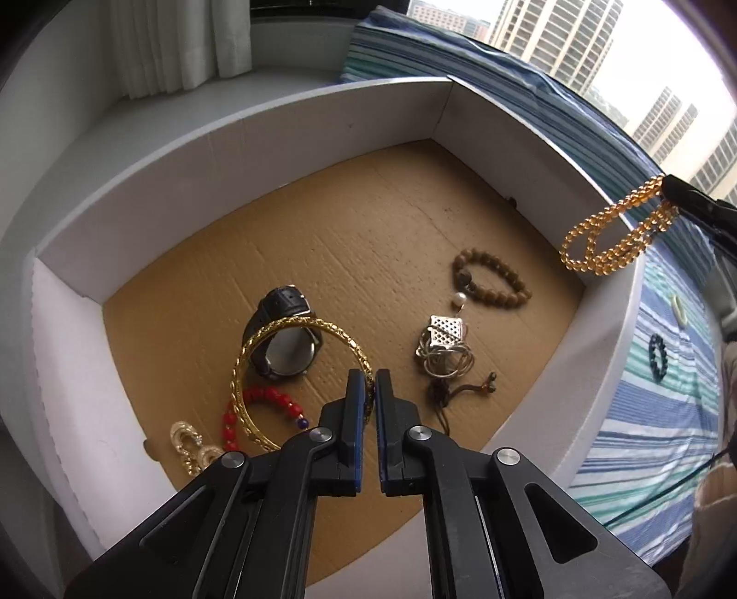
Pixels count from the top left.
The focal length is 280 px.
(1) Which is nearer in depth, pixel (316, 126) or pixel (377, 469)? Answer in a sentence.
Solution: Pixel (377, 469) is nearer the lens.
(2) How far away does pixel (292, 346) sit from the point where this was shot? Answer in a sentence.
Solution: It's roughly 17.6 centimetres from the lens.
(3) distance from pixel (535, 381) to pixel (292, 346)? Tell me briefly.
Solution: Estimated: 19.9 centimetres.
(4) How far away does pixel (340, 134) sit from the point where this was shot? Tell me briefly.
Solution: Roughly 24.5 centimetres from the viewpoint.
(5) Looking at this photo, what's the depth of pixel (429, 245)? Tell me briefly.
Solution: Approximately 25.0 centimetres.
(6) Identify the one closer to the camera: pixel (535, 381) or pixel (399, 141). Answer in a sentence.
Solution: I'd say pixel (535, 381).
